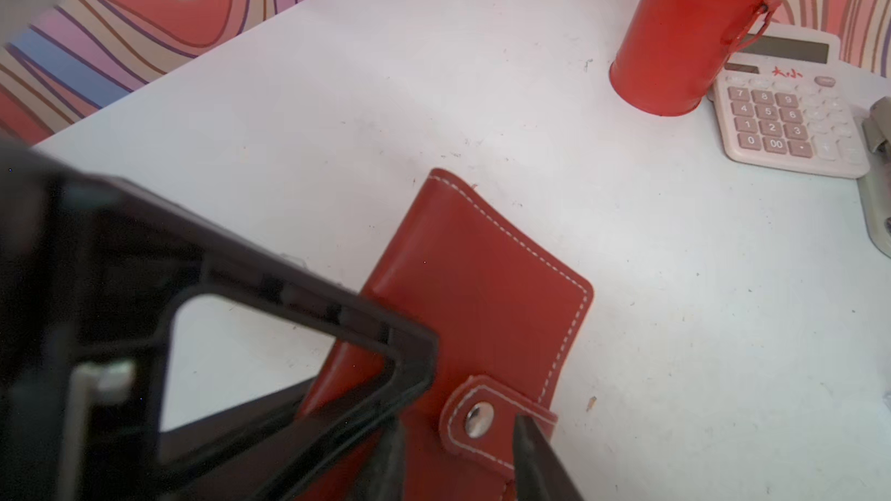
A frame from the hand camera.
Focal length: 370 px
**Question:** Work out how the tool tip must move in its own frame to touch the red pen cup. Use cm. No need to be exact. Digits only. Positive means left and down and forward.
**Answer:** (-19, -10, +25)

